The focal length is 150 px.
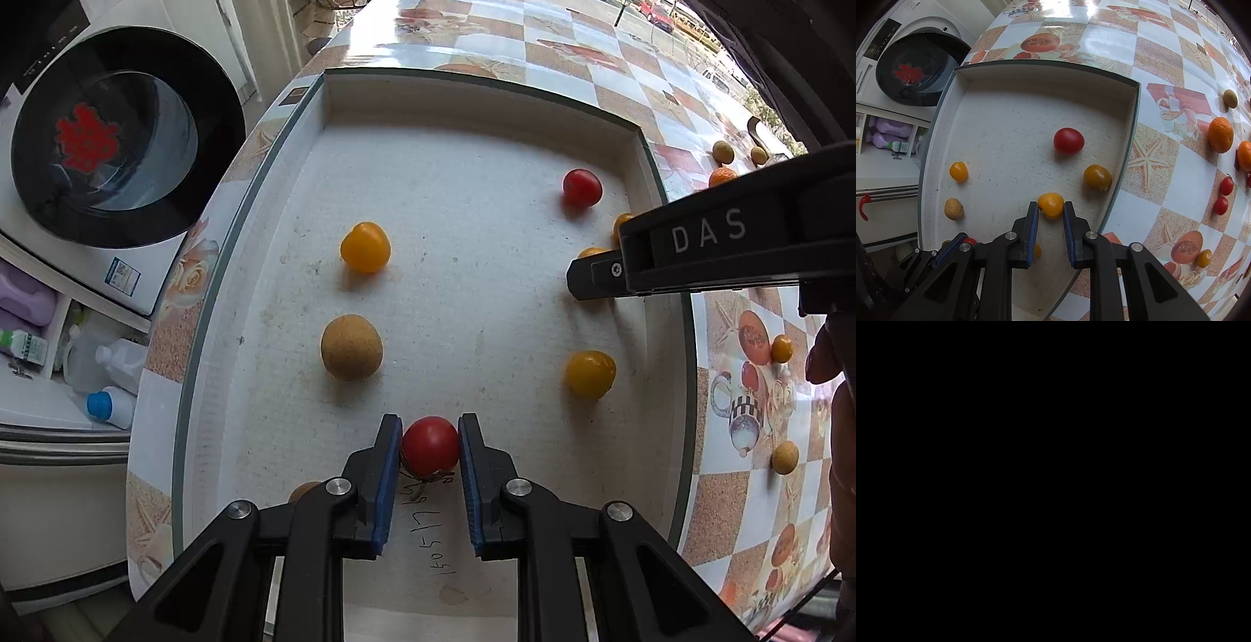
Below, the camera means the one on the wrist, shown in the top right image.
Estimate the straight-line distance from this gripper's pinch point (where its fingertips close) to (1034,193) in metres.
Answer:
0.023

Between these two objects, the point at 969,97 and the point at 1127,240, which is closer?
the point at 1127,240

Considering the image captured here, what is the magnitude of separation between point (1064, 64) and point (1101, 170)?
92 millimetres

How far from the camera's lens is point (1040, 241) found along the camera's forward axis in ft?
0.446

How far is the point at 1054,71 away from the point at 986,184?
0.132 metres

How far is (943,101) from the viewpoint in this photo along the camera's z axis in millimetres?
145

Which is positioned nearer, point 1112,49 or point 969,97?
point 1112,49

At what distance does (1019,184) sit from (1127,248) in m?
0.108

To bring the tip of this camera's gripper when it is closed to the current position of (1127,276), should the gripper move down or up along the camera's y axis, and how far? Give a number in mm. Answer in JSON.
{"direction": "down", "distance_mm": 19}

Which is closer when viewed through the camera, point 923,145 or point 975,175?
point 975,175

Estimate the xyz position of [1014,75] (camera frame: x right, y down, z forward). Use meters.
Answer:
(-0.038, -0.099, 0.136)

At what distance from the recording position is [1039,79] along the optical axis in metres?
0.133

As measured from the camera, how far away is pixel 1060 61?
10.5 cm

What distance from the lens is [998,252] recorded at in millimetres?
63

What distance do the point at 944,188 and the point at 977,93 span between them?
13.5 centimetres

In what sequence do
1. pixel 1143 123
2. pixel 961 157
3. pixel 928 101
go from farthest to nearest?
pixel 928 101 > pixel 961 157 > pixel 1143 123

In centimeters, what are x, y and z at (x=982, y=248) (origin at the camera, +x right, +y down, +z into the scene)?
(-3.7, 4.4, 7.0)

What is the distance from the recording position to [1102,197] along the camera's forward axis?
12.4 centimetres

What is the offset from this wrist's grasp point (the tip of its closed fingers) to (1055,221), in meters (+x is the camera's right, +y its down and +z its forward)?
(0.004, 0.012, 0.004)

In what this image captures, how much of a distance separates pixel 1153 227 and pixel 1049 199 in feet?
0.340

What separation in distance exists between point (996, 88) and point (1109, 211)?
17.4cm

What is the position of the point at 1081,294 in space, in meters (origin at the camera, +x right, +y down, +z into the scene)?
(0.037, 0.143, 0.127)

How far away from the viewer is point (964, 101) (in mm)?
169

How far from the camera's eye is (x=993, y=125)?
15.3cm

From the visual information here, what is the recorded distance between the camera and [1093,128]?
0.417 feet

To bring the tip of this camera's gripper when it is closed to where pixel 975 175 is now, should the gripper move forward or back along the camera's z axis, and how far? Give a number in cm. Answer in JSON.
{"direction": "forward", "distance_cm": 2.8}

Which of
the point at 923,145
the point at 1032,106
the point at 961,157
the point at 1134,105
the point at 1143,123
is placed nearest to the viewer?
the point at 1134,105
